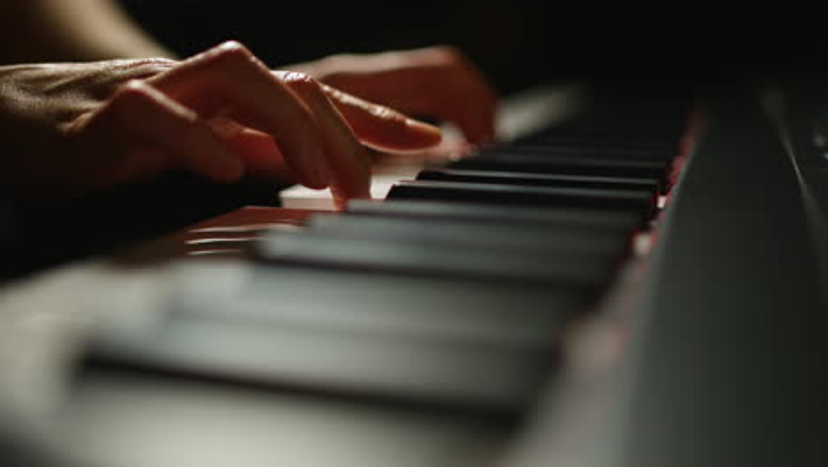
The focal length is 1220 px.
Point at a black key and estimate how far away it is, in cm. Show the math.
Pixel: (356, 336)
Edge pixels: (98, 333), (554, 340)
Span in pixels = sqrt((554 - 98)^2 + (340 - 333)^2) = 456 px
Real span ≈ 9.0 cm
Depth = focal length * real span / span in pixels = 1220 * 9.0 / 456 = 24.1 cm
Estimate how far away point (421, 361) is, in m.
0.231
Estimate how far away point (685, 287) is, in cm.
29.1
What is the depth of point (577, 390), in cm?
23.1
